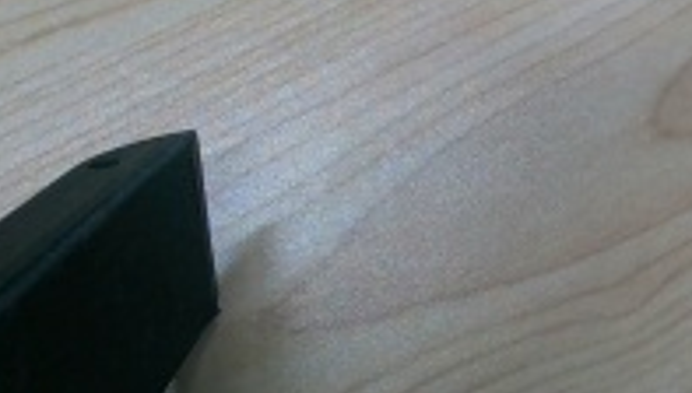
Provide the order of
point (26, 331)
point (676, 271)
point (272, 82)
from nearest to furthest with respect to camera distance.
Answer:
1. point (26, 331)
2. point (676, 271)
3. point (272, 82)

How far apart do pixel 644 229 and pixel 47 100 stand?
0.281ft

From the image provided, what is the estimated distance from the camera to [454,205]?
0.333 ft

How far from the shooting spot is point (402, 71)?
0.362 ft

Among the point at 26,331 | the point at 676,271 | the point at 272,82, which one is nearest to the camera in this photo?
the point at 26,331

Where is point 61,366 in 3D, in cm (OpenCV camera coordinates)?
(-2.2, 1.4, 6.8)

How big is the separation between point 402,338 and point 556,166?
3.1cm

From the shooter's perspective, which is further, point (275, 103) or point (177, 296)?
point (275, 103)

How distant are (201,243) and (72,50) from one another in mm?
49

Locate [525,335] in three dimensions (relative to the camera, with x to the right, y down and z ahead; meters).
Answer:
(0.022, 0.017, 0.094)

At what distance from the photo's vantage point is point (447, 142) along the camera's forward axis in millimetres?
105

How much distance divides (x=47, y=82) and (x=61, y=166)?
0.014 meters

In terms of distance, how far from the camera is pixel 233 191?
0.108 m

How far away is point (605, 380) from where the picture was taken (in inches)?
3.53

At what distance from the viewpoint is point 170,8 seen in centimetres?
12.1

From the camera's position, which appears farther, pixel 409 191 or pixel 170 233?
pixel 409 191

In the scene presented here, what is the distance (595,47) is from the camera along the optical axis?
106mm

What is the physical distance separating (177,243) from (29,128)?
0.045 metres

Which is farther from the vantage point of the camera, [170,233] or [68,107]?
[68,107]

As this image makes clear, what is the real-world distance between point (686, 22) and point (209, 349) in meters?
0.080

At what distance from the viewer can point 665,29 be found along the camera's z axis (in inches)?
4.14

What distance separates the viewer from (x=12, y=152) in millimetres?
116

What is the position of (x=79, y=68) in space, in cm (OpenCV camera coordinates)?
(-3.8, -1.9, 12.0)
